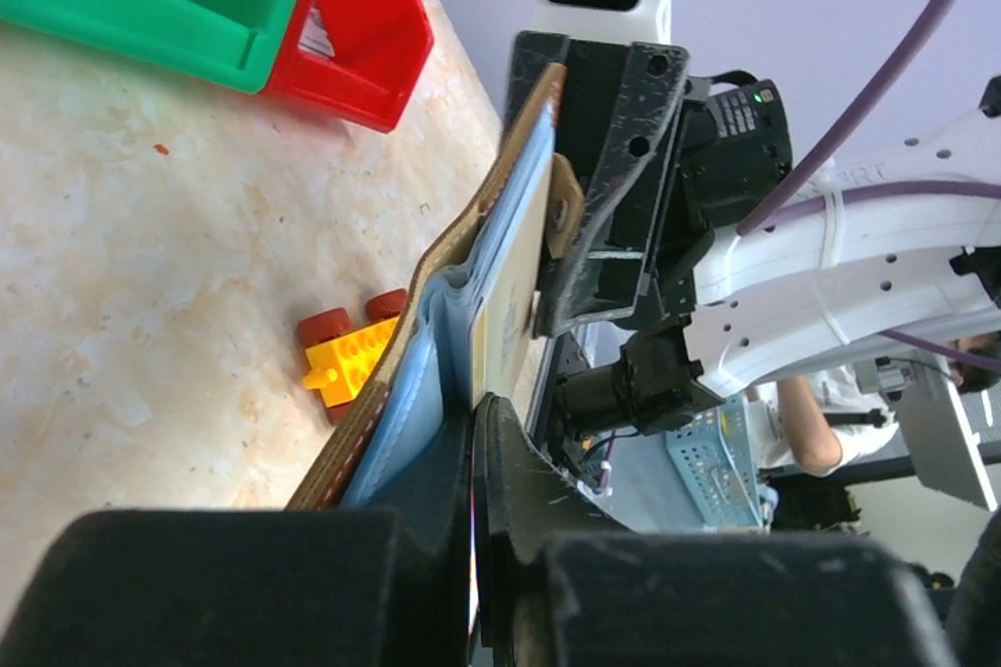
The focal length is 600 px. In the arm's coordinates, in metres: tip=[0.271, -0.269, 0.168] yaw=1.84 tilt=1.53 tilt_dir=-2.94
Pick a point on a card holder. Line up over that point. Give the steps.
Card holder: pixel (413, 403)
Going straight down, the gripper lands at: (140, 523)
Offset right in the image ≈ -0.044 m (measured in the arm's xy plane; from this camera angle, the point appears right of the landing spot)
Offset up in the image ≈ -0.023 m (measured in the arm's xy plane; from this camera angle, the point appears above the landing spot)
Image right, in the arm's axes = (cos(yaw), sin(yaw)) = (cos(1.84), sin(1.84)) = (-0.266, 0.964)
Image up, in the arm's axes = (-sin(yaw), cos(yaw)) = (-0.964, -0.266)
Move = offset right * image right + offset up * image up = -0.044 * (-0.266, 0.964) + (-0.023) * (-0.964, -0.266) = (0.034, -0.036) m
New position = tip + move = (0.271, -0.269) + (0.034, -0.036) = (0.305, -0.305) m
Distance to move = sqrt(0.034^2 + (-0.036)^2) = 0.050 m
Already lined up (within 0.02 m)? 0.050 >= 0.02, so no
